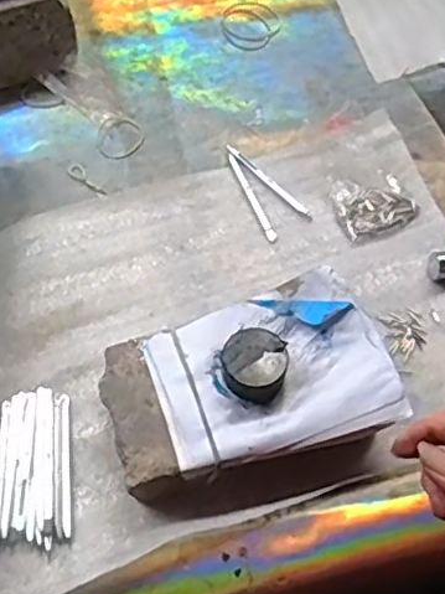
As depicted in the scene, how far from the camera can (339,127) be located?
0.55m

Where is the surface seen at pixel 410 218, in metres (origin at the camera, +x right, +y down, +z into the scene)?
(0.139, -0.058, 0.538)

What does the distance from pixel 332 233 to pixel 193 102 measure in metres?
0.17

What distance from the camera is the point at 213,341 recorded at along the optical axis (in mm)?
444

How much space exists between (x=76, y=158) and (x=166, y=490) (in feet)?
0.91

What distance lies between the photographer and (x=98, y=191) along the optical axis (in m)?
0.55

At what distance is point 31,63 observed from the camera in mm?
597

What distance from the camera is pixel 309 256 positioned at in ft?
1.71

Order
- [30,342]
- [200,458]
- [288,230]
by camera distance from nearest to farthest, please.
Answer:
[200,458] → [30,342] → [288,230]

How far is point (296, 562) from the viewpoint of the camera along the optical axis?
429 mm

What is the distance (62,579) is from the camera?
406mm

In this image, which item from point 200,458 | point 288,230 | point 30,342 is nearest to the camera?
point 200,458

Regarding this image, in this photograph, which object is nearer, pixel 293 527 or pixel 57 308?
pixel 293 527

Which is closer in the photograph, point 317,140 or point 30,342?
point 30,342

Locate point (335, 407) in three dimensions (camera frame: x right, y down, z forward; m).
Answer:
(0.066, 0.064, 0.427)

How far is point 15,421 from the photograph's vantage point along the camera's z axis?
45.3 centimetres

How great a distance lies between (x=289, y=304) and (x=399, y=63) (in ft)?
0.95

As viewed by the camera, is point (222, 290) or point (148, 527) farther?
point (222, 290)

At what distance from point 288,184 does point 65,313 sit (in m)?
0.20

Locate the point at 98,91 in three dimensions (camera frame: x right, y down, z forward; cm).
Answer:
(-10.4, -17.3, 59.5)

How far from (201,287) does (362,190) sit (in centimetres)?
14.4

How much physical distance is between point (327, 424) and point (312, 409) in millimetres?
12

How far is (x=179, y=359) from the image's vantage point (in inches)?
17.23
